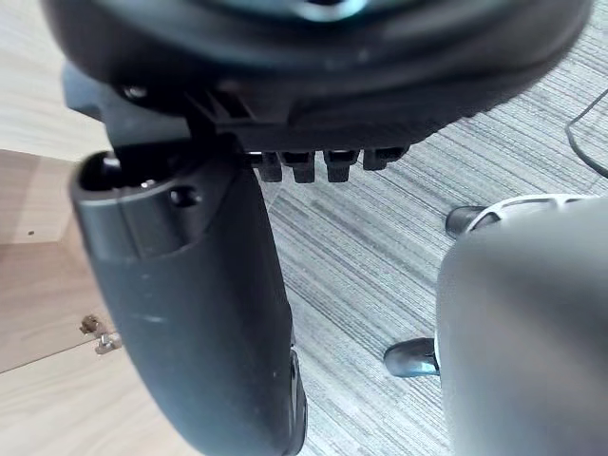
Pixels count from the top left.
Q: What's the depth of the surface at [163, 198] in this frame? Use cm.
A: about 4.4 cm
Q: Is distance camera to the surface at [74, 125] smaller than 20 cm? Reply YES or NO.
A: NO
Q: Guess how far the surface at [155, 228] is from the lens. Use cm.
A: about 4.4 cm
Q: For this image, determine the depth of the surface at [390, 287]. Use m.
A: about 0.596 m
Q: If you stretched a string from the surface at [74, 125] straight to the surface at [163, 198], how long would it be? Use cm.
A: about 41.4 cm
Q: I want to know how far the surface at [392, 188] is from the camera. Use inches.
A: about 23.2 in
